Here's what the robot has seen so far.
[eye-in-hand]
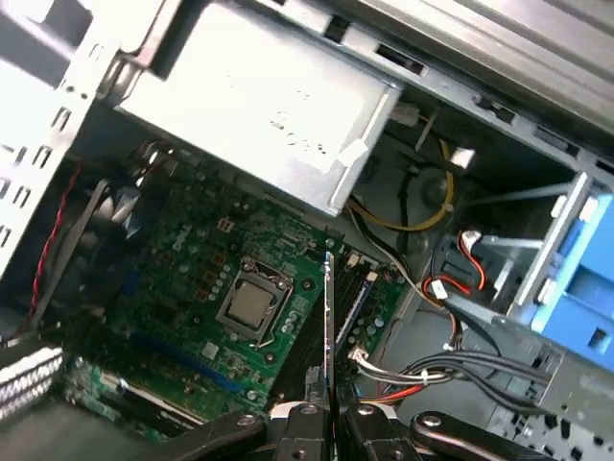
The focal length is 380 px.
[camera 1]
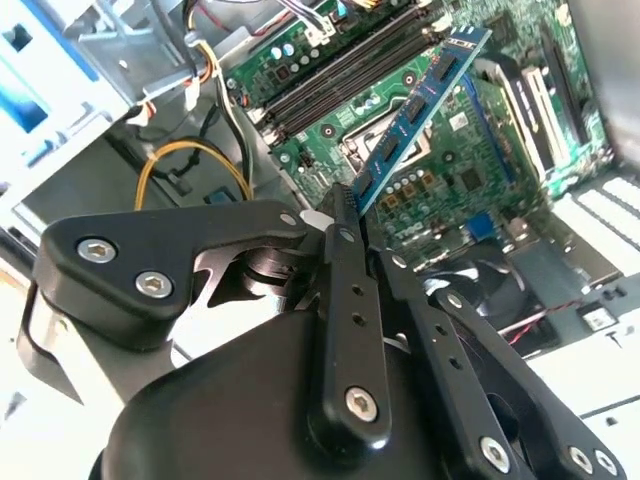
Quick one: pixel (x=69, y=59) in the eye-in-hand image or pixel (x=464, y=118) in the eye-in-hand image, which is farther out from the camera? Pixel (x=69, y=59) in the eye-in-hand image.
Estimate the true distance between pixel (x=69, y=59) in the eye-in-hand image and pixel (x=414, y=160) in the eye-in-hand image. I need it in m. 0.335 m.
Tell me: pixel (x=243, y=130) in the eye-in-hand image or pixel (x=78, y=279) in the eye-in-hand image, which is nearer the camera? Pixel (x=243, y=130) in the eye-in-hand image.
